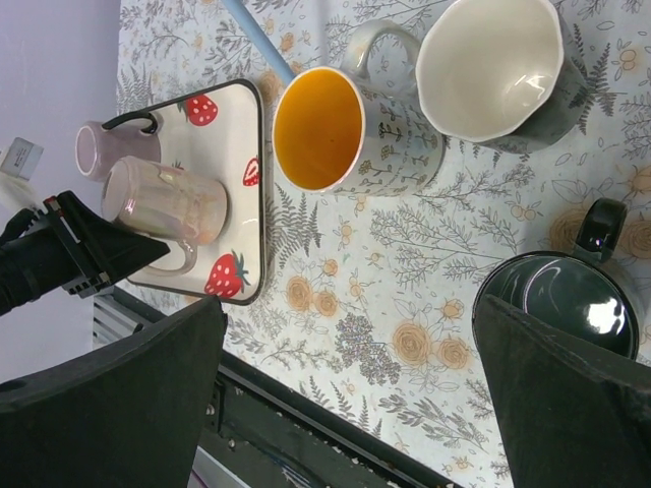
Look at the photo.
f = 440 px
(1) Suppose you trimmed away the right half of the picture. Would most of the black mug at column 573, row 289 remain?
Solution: no
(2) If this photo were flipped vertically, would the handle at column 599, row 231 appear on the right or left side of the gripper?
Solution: right
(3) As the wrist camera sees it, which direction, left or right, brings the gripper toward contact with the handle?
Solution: right
